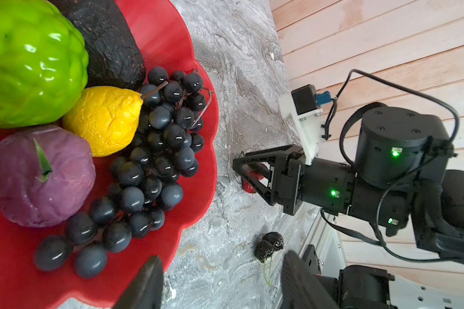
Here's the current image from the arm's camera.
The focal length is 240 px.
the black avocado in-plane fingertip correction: 93 millimetres left, 86 millimetres up.
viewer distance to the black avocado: 168 millimetres.
